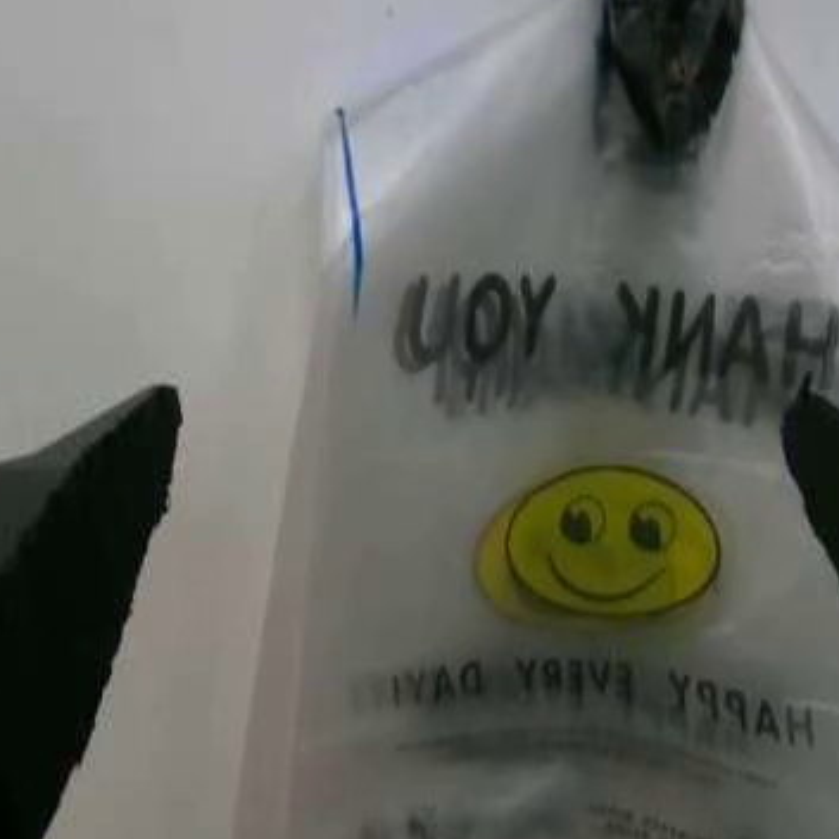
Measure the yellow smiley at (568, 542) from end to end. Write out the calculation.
True size ≈ 11.9 cm
Endpoints: (480, 545), (715, 539)
Apparent size = √((715 - 480)² + (545 - 539)²) = 235 px
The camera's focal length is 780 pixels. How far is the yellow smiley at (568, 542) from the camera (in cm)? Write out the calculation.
Depth = focal length × true size / apparent size = 780 × 11.9 / 235 = 39.5 cm
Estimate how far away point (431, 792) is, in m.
0.396
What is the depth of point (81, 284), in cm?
34.3
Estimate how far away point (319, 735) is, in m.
0.363
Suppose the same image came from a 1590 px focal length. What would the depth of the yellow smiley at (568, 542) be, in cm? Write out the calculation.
Depth = focal length × true size / apparent size = 1590 × 11.9 / 235 = 80.5 cm
